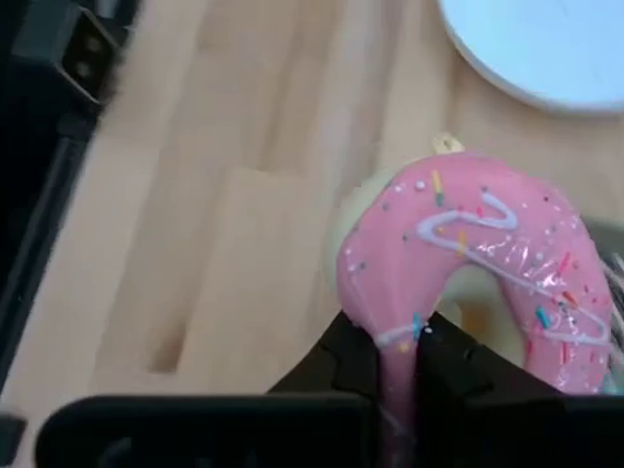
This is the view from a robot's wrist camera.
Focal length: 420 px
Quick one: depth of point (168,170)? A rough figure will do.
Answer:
around 0.27 m
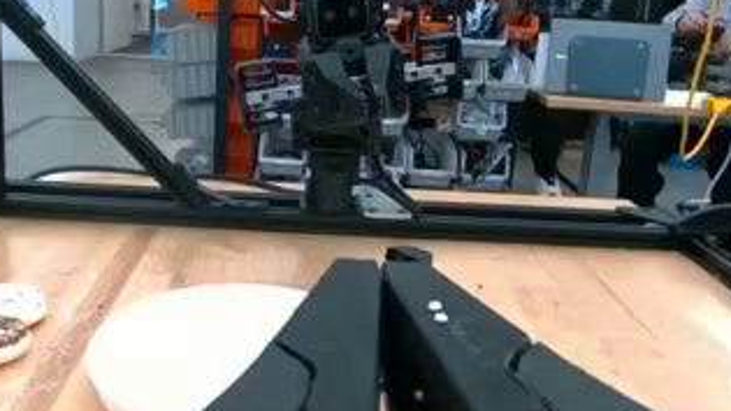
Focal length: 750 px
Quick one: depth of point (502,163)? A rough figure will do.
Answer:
around 2.39 m
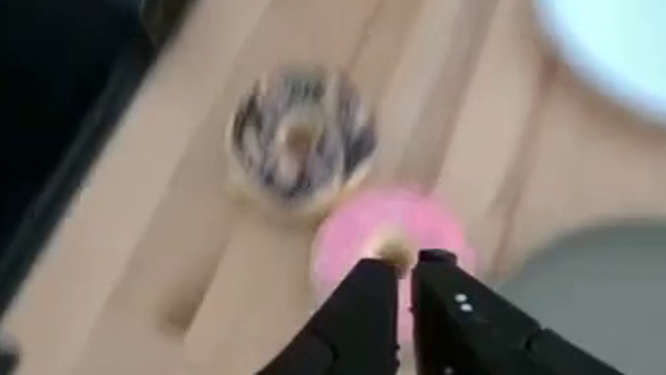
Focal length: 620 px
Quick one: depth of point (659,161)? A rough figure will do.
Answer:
around 0.36 m
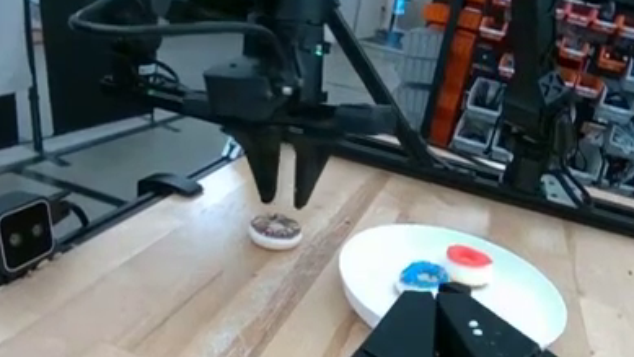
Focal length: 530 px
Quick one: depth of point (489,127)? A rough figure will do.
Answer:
around 2.34 m
